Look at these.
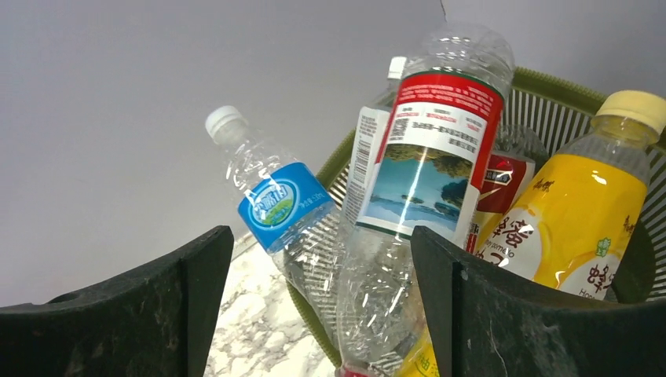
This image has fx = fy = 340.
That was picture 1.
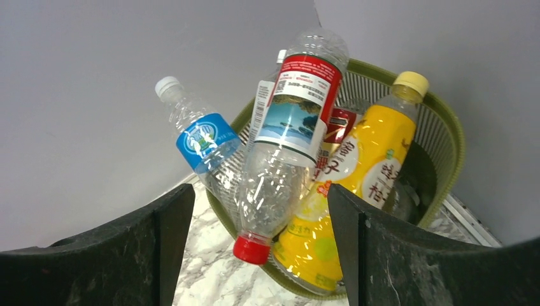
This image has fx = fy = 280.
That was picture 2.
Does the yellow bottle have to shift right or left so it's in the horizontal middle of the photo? Left.
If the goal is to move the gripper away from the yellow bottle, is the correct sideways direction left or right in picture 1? Left.
